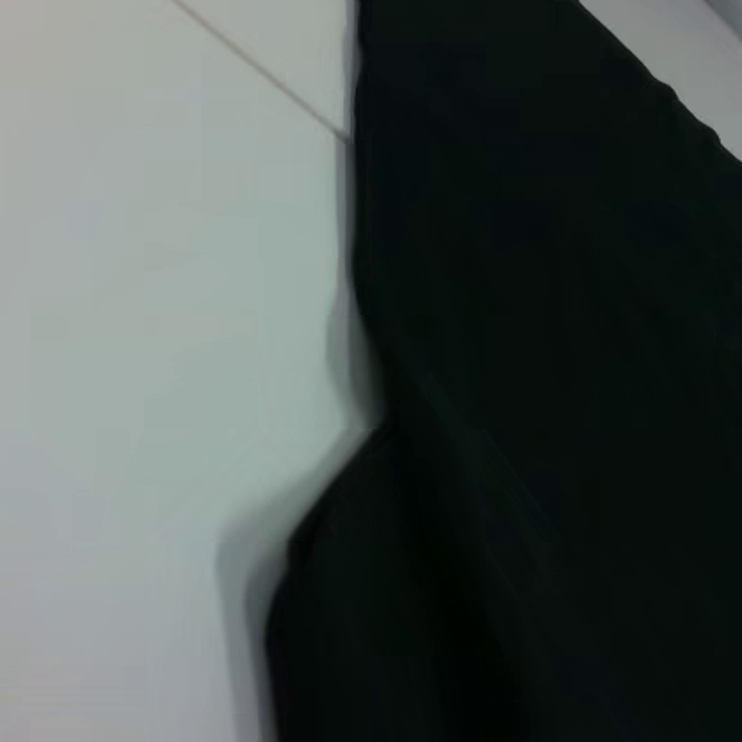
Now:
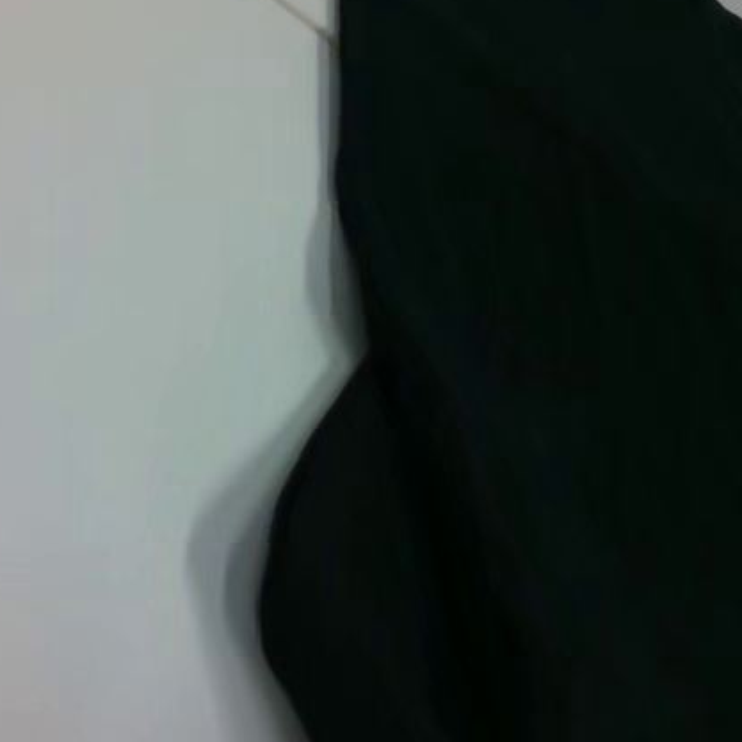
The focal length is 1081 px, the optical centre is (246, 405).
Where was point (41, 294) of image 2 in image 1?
[102, 352]
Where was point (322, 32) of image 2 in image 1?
[339, 133]
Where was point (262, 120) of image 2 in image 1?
[288, 208]
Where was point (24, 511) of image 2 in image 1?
[88, 543]
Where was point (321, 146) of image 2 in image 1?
[339, 234]
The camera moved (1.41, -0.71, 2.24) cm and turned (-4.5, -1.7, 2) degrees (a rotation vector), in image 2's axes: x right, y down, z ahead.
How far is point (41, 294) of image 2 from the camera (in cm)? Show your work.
Same point in image 1: (102, 352)
Lens distortion: small
With the camera's turn undone = (102, 352) rotated by (4.5, 1.7, -2) degrees = (130, 271)
Disparity in x = 130 - 41 = 89 px
Pixels from centre = 130 - 246 = -116 px
Depth = (focal length * move right - pixels from centre * move ahead) / disparity = (1081 * 1.41 - (-116) * 2.24) / 89 = (1524.21 - (-259.84)) / 89 = 1784.05 / 89 = 20.0 cm
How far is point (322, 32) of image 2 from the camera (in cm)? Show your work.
Same point in image 1: (339, 133)
Lens distortion: small
With the camera's turn undone = (339, 133) rotated by (4.5, 1.7, -2) degrees = (363, 36)
Disparity in x = 363 - 322 = 41 px
Pixels from centre = 363 - 246 = 117 px
Depth = (focal length * move right - pixels from centre * move ahead) / disparity = (1081 * 1.41 - 117 * 2.24) / 41 = (1524.21 - 262.08) / 41 = 1262.13 / 41 = 30.8 cm
